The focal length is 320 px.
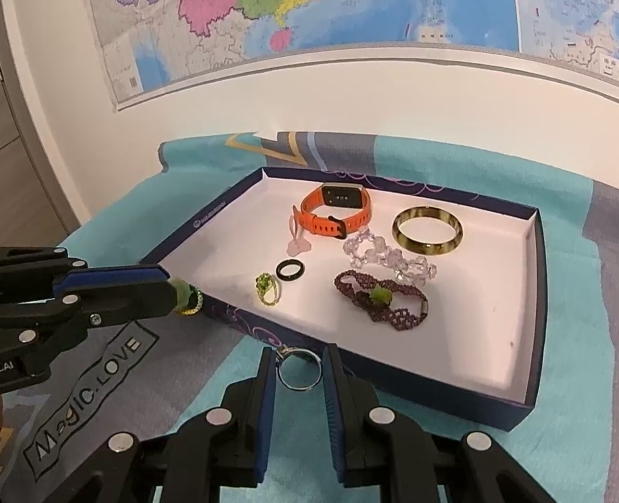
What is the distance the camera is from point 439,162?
1.041 ft

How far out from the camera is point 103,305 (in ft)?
0.367

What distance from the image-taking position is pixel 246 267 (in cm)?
26.5

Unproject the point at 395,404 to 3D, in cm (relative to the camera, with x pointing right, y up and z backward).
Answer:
(4.8, -8.2, -15.5)

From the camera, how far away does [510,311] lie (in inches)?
7.30

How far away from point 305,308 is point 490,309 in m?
0.130

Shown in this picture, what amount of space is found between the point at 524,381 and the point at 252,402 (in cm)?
14.5

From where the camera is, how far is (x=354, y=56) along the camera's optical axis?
0.314m

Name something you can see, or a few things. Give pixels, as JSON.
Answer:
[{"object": "silver ring", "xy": [298, 372]}]

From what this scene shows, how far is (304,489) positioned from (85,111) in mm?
1018

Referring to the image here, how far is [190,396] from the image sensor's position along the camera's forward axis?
0.581 feet

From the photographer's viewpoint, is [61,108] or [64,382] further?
[61,108]

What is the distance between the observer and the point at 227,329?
218mm

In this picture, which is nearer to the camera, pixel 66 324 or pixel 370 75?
pixel 66 324

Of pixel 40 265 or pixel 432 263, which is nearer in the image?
pixel 40 265

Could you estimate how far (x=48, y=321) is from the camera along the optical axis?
8.7cm

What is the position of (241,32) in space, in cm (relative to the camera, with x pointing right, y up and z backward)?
(-8.8, 30.4, -35.6)

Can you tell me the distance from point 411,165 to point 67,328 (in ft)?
1.119
